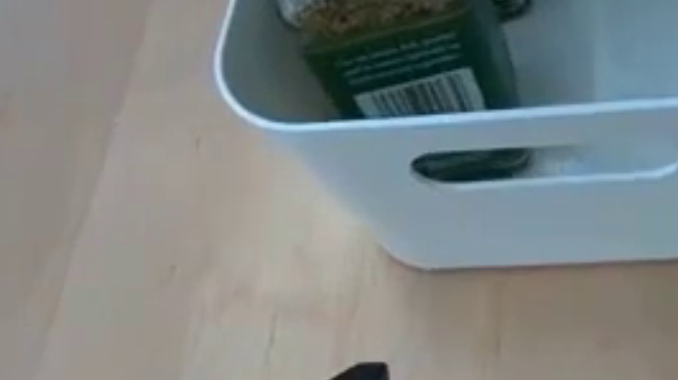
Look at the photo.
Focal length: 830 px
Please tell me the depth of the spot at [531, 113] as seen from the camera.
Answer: Close to 156 millimeters.
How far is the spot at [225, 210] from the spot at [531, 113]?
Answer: About 143 millimeters apart.
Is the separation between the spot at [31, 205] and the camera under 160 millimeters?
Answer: No
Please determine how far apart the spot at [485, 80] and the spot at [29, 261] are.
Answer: Estimated: 175 millimeters.
